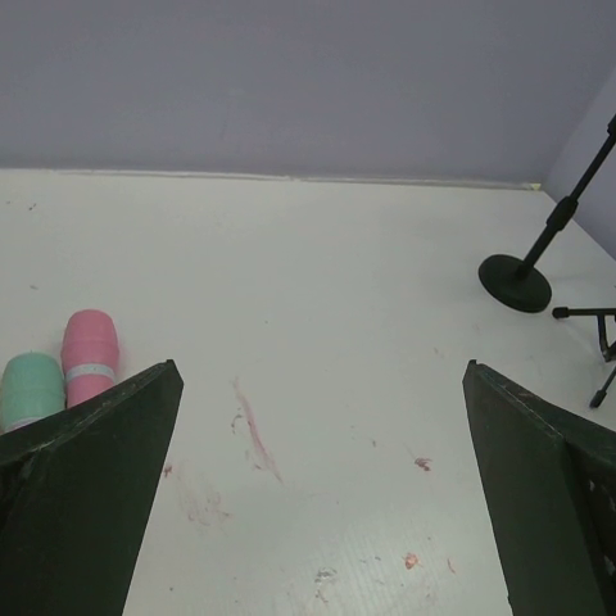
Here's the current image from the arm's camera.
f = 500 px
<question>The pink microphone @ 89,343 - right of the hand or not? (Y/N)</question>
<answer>N</answer>
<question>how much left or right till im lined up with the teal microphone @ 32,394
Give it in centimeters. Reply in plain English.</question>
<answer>Maybe 22.1 centimetres left.</answer>
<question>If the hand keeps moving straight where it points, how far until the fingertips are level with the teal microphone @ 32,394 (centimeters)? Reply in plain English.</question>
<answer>Around 10.8 centimetres to go.</answer>
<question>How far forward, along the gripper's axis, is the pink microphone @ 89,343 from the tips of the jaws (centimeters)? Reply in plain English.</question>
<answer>The pink microphone @ 89,343: 16.5 centimetres.</answer>
